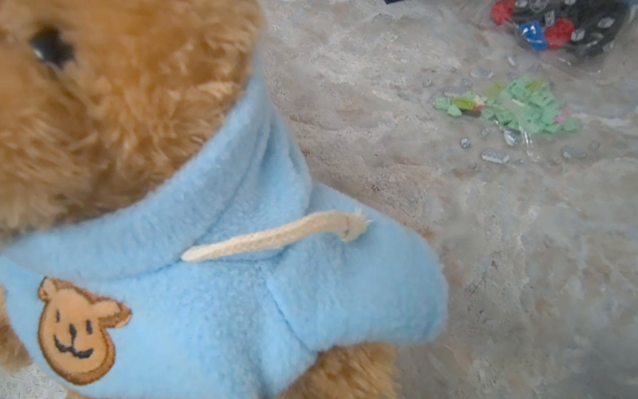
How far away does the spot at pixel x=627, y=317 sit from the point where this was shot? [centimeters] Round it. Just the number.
24

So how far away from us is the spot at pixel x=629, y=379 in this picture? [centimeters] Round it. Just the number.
22

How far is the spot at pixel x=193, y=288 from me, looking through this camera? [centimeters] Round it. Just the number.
8

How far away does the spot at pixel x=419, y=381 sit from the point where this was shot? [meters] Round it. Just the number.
0.21

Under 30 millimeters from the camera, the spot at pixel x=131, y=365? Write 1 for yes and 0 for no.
0

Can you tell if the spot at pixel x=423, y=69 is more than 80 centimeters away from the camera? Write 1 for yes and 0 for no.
0

